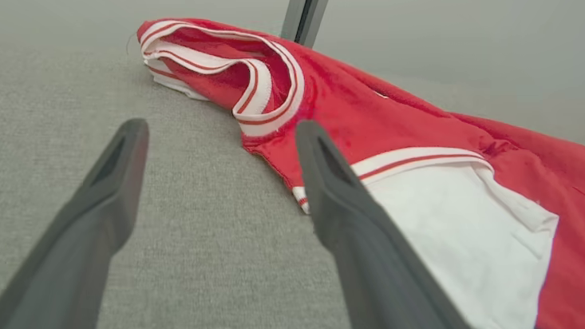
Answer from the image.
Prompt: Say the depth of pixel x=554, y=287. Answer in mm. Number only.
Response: 252

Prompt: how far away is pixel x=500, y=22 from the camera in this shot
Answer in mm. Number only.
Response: 792

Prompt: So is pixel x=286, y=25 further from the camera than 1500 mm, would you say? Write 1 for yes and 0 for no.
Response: 0

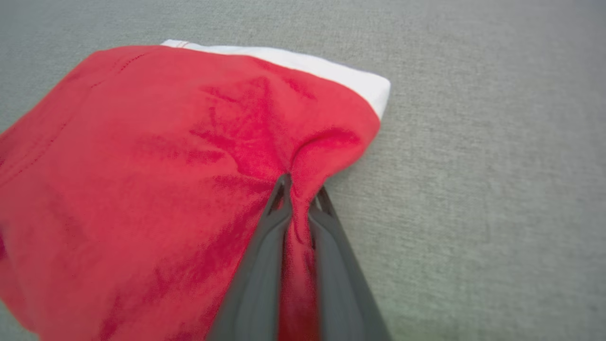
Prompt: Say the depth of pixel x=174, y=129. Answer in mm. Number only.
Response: 123

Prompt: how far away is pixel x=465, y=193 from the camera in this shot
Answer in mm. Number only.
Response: 110

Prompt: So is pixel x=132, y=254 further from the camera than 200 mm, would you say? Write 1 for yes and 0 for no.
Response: 0

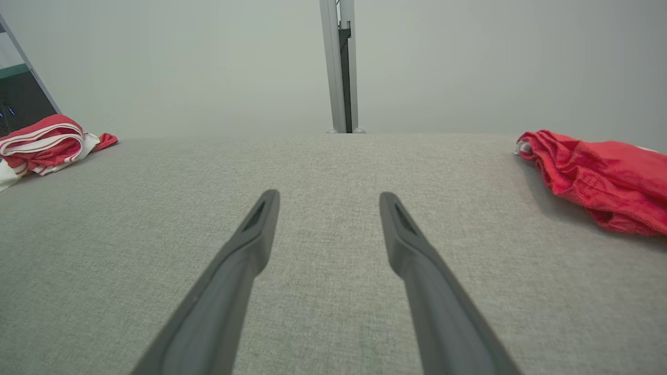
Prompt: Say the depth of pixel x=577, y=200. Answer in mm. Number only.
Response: 193

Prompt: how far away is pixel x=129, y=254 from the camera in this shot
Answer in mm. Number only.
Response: 224

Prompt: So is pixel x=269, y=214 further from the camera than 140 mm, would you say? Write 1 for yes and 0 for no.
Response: 0

